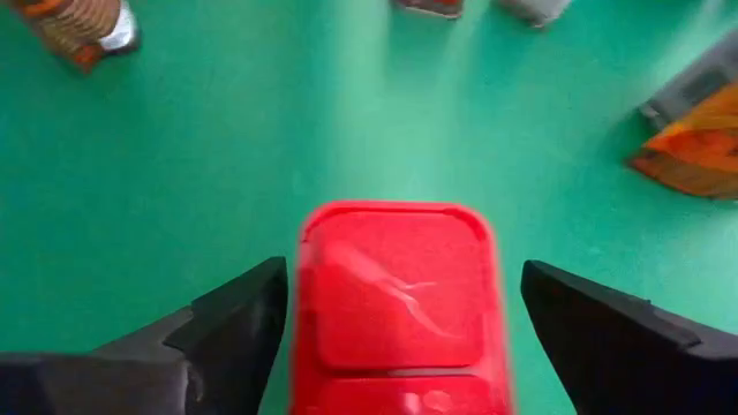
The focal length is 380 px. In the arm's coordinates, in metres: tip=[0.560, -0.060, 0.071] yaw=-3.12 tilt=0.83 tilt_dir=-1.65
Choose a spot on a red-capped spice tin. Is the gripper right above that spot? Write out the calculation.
Red-capped spice tin: at (397, 301)
Where the gripper would land: (409, 273)
Error right in the image: about -0.007 m
Error up in the image: about -0.013 m
Image right, in the arm's axes = (cos(yaw), sin(yaw)) = (cos(-3.12), sin(-3.12)) = (-1.000, -0.022)
Image up, in the arm's axes = (-sin(yaw), cos(yaw)) = (0.022, -1.000)
Move = error right * image right + error up * image up = -0.007 * (-1.000, -0.022) + (-0.013) * (0.022, -1.000) = (0.007, 0.013) m
Goal = tip + move = (0.560, -0.060) + (0.007, 0.013) = (0.567, -0.047) m
Length of the move = sqrt(0.007^2 + 0.013^2) = 0.015 m
Lined up (within 0.02 m)? 0.015 < 0.02, so yes
